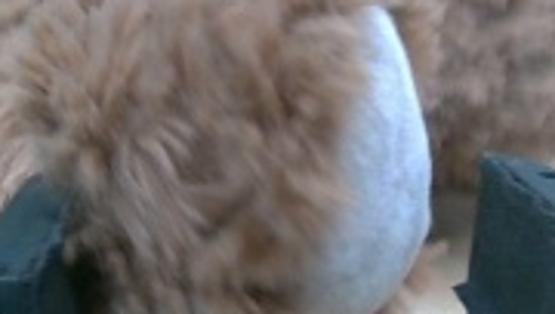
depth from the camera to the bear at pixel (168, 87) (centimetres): 8.4
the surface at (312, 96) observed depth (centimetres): 8.4
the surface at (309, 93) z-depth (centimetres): 8.4
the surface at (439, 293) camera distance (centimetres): 20.4
